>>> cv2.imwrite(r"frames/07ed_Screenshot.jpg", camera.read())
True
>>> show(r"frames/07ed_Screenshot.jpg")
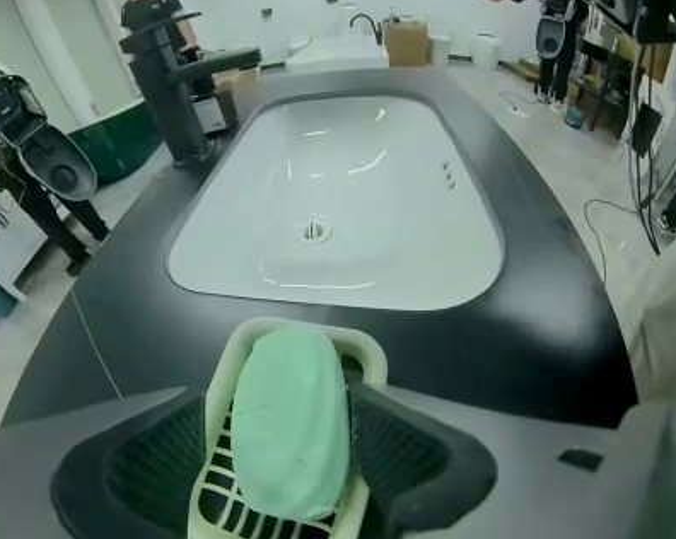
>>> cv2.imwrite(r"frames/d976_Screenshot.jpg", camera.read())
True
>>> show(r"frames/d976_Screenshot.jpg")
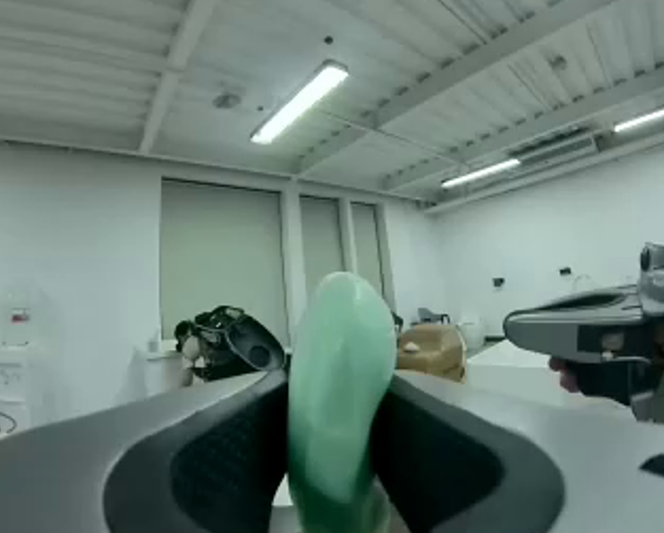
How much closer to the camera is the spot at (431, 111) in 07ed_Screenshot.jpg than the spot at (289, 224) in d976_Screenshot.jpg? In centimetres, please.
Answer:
360.3
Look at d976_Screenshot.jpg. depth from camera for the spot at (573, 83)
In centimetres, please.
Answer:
234.2
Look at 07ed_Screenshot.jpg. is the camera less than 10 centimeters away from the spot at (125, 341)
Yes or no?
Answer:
No
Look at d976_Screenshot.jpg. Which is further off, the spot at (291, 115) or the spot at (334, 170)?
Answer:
spot at (334, 170)
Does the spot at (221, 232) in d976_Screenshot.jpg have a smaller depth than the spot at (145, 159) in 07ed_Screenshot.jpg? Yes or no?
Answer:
No
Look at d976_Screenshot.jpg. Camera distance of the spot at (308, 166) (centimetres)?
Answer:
366.4
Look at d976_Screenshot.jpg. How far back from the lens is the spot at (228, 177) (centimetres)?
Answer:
354.1
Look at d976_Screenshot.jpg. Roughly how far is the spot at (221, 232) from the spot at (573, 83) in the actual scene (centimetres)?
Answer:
402.9
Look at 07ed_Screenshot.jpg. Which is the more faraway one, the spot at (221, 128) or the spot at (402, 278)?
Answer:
spot at (221, 128)
